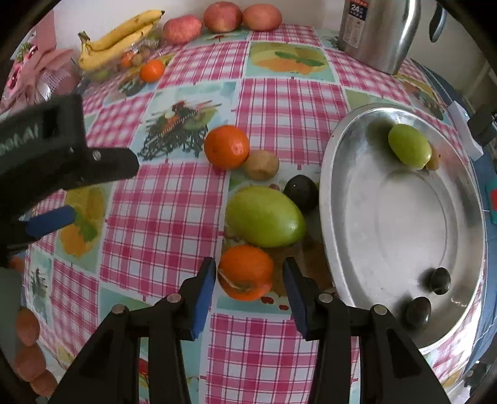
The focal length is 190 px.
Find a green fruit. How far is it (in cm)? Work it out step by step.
Position in the image: (261, 215)
Endpoints: (227, 205), (305, 231)
Span in the image = sqrt((305 - 227)**2 + (231 - 205)**2) = 82 px
Physical span ~ 5.2 cm
Depth = focal length * physical span / span in the image = 190 * 5.2 / 82 = 12.0 cm
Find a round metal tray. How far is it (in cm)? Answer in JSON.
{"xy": [392, 222], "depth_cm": 13.1}
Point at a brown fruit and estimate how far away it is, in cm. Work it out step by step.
Position in the image: (261, 166)
Endpoints: (248, 157), (275, 174)
Span in the image = sqrt((275 - 248)**2 + (174 - 157)**2) = 32 px
Physical span ~ 2.3 cm
Depth = focal length * physical span / span in the image = 190 * 2.3 / 32 = 13.7 cm
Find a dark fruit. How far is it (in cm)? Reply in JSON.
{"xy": [301, 190], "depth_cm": 12.6}
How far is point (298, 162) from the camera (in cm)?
15.2
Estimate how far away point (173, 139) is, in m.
0.172
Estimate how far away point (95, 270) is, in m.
0.143
